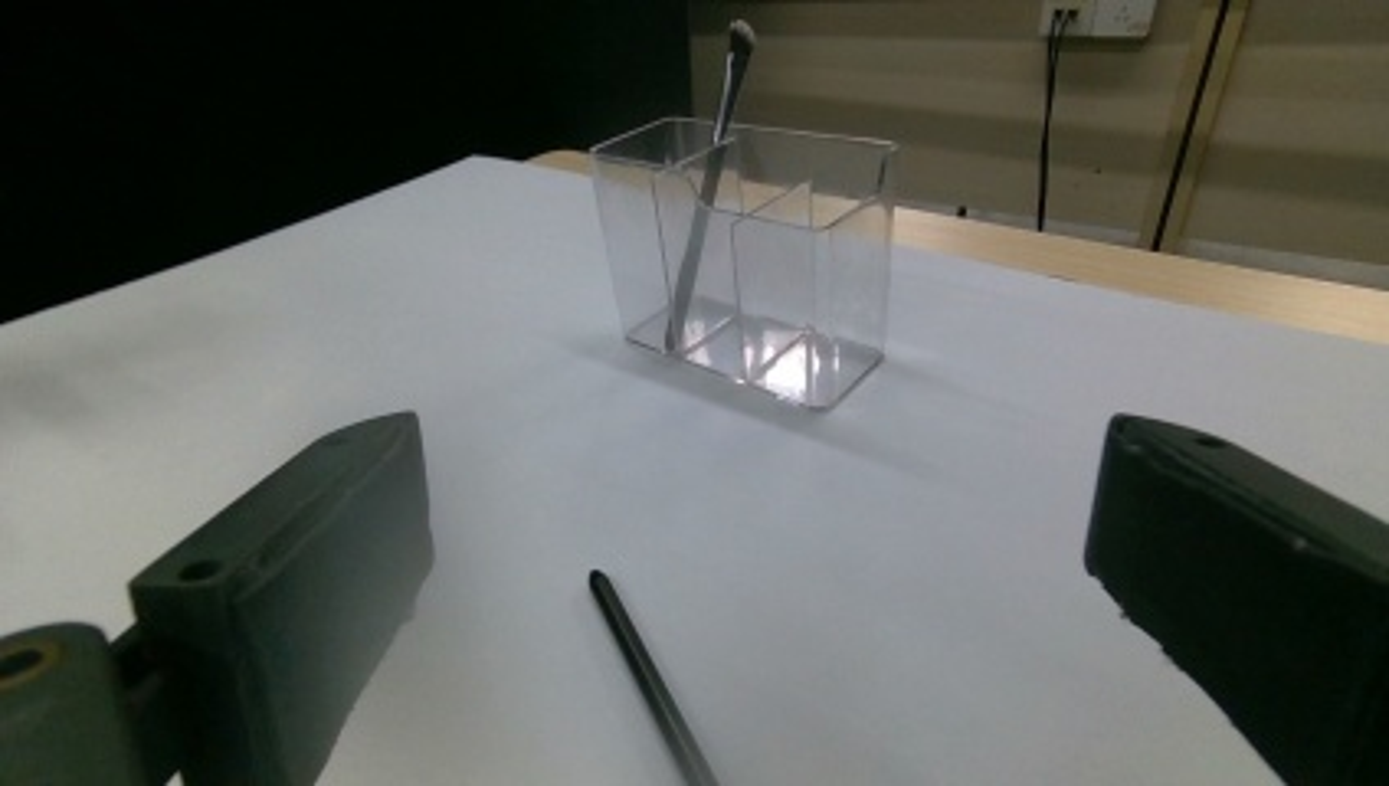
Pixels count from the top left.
Any idea how wide the organiser located at (758, 263) is?
approx. 5.1 in

